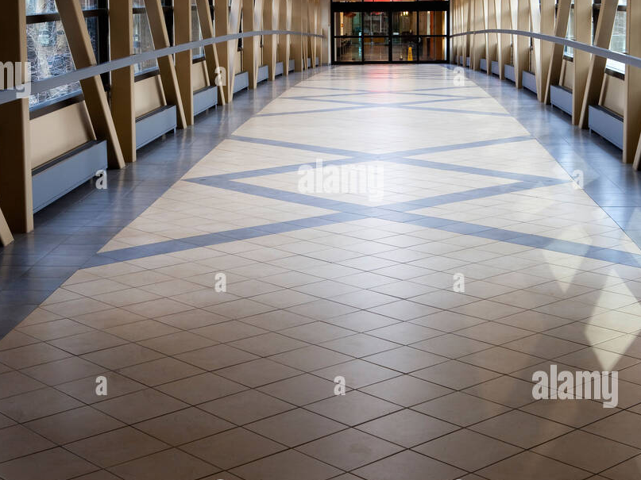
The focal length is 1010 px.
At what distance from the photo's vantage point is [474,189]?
858cm

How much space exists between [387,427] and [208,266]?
2620mm

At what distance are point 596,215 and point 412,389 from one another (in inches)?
149

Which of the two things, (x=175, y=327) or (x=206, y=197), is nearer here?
(x=175, y=327)

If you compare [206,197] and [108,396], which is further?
[206,197]

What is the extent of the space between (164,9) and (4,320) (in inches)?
342

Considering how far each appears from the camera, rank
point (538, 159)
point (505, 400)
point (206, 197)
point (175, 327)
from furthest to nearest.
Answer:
point (538, 159)
point (206, 197)
point (175, 327)
point (505, 400)

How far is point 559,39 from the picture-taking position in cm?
1240

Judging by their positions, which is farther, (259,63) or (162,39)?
(259,63)

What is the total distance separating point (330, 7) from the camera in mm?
36196

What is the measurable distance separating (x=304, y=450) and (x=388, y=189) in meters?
5.29

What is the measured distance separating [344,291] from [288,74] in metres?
20.4

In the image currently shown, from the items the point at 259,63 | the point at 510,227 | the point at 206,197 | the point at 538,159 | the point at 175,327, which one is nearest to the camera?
the point at 175,327

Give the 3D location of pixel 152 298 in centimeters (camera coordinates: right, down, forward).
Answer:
(-90, 31, 545)

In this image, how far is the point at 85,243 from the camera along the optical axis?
6750 mm

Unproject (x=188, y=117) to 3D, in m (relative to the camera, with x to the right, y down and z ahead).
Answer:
(-1.73, -1.60, 13.25)

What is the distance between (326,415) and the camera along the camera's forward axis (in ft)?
12.6

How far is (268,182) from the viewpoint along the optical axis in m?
9.11

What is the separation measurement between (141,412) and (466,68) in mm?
26329

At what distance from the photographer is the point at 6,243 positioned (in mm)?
6642

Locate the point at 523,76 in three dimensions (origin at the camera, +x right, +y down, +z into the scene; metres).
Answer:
(3.78, -3.04, 18.68)

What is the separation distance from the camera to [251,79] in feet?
64.0

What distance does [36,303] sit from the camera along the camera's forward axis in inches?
211
